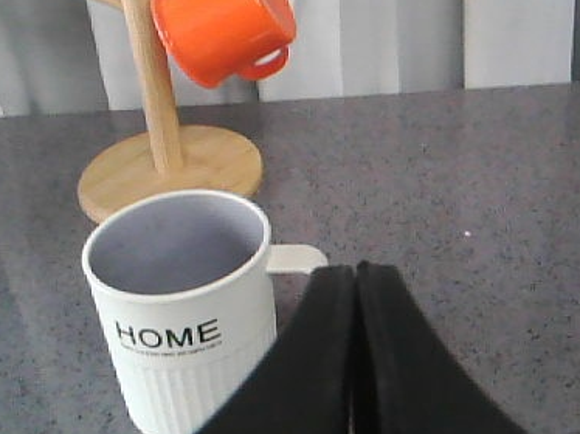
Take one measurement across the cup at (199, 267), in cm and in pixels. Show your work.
Actual size ≈ 10.0 cm
Edges: (116, 377), (249, 201)
Apparent size = sqrt((249 - 116)^2 + (377 - 201)^2) = 221 px
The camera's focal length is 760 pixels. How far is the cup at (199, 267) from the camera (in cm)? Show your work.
Distance = focal length * actual size / apparent size = 760 * 10.0 / 221 = 34.4 cm
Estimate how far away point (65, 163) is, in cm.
59.8
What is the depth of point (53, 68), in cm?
68.5
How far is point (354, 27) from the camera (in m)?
0.642
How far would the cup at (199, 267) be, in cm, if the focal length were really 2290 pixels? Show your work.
Distance = focal length * actual size / apparent size = 2290 * 10.0 / 221 = 103.6 cm
